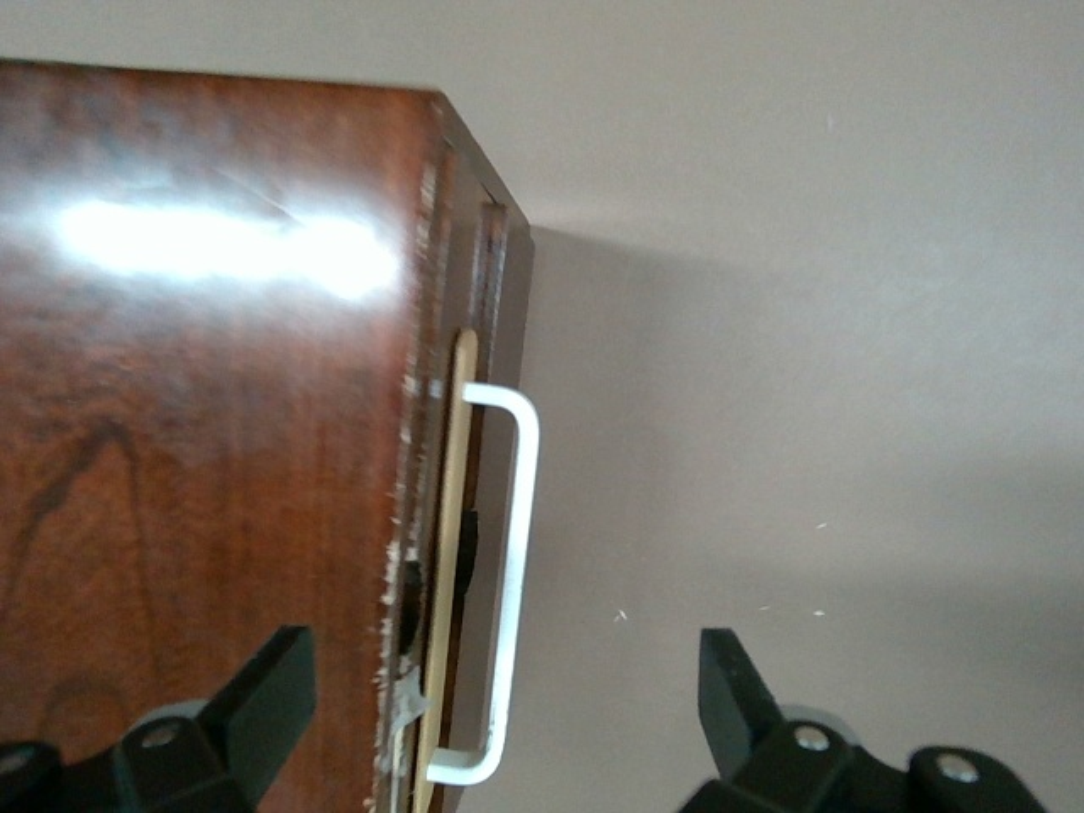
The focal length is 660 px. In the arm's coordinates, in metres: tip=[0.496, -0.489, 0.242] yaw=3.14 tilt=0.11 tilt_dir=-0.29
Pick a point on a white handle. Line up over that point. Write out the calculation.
White handle: at (449, 766)
Going straight down, the gripper lands at: (572, 488)
Gap right in the image ≈ -0.046 m
Gap up in the image ≈ -0.096 m
Image right, in the arm's axes = (cos(yaw), sin(yaw)) = (cos(3.14), sin(3.14)) = (-1.000, 0.002)
Image up, in the arm's axes = (-sin(yaw), cos(yaw)) = (-0.002, -1.000)
Move = gap right · image right + gap up · image up = -0.046 · (-1.000, 0.002) + (-0.096) · (-0.002, -1.000) = (0.046, 0.096) m
New position = tip + move = (0.496, -0.489) + (0.046, 0.096) = (0.542, -0.393) m
Distance to move = √(0.046² + 0.096²) = 0.106 m
Lined up already (within 0.02 m)? 0.106 ≥ 0.02, so no
